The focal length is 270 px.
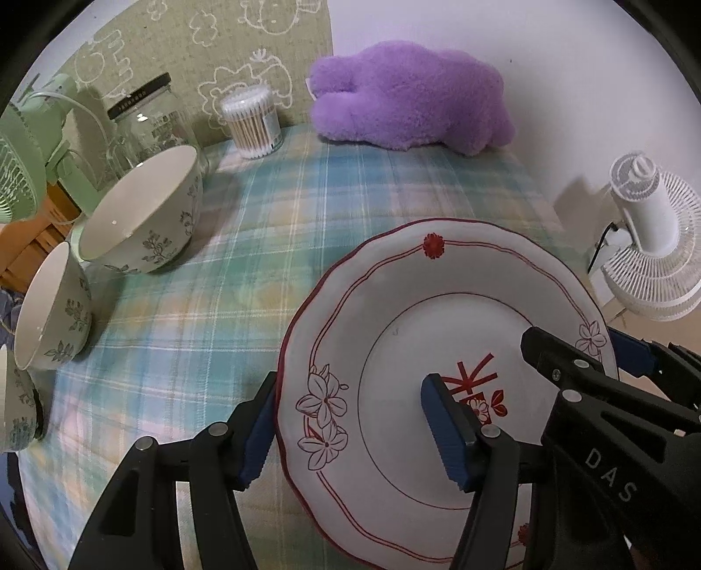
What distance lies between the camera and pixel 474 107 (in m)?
0.19

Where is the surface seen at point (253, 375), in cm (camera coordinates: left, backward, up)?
(5.9, -14.7, -4.1)

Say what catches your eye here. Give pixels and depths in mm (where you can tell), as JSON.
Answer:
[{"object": "pastel plaid cloth", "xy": [272, 246], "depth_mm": 190}, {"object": "white plate", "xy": [443, 316], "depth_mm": 137}, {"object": "purple plush toy", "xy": [408, 97], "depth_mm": 194}, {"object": "glass jar", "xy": [149, 119]}]

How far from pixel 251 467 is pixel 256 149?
0.29 metres

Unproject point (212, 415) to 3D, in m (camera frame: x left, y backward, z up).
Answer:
(0.084, -0.135, -0.065)

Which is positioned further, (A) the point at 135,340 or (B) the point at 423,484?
(A) the point at 135,340

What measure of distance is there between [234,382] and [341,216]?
0.14m

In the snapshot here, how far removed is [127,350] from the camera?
156 mm

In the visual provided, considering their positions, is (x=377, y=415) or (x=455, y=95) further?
(x=455, y=95)

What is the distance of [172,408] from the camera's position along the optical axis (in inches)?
5.38

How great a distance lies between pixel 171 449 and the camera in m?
0.07

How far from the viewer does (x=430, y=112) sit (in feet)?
0.67

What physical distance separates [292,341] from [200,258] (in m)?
0.14

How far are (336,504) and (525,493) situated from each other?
0.10m

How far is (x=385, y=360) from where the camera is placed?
129mm

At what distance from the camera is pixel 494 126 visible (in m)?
0.21

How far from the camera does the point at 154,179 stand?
17.4 cm

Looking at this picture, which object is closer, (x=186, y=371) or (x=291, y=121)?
(x=186, y=371)
